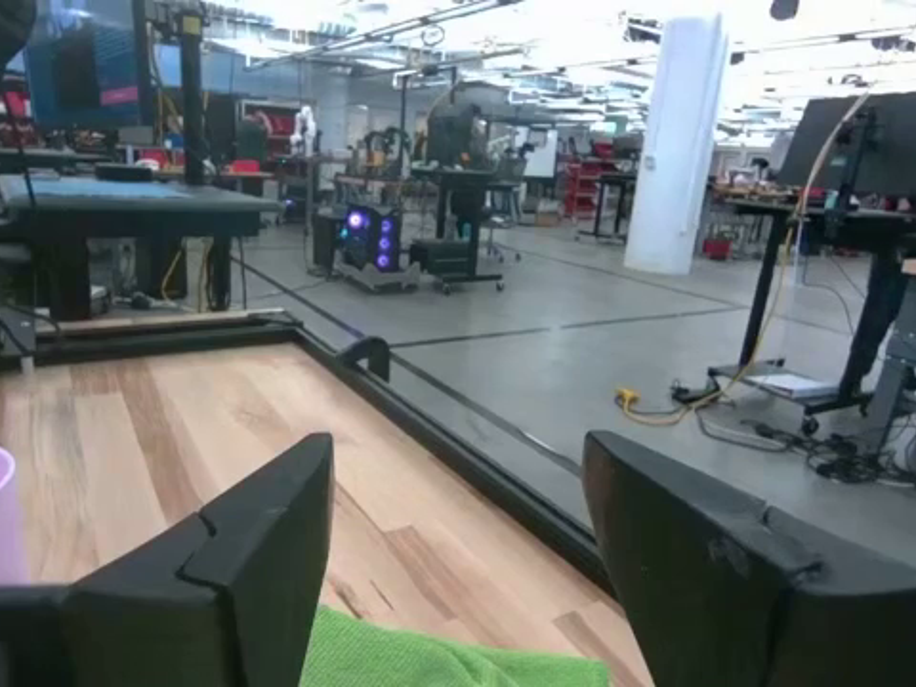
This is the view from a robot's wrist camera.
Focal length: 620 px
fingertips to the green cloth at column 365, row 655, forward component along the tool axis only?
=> 9.8 cm
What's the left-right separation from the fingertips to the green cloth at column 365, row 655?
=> left 2.4 cm
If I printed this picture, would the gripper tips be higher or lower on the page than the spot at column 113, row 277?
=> lower
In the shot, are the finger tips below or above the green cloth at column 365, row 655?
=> above
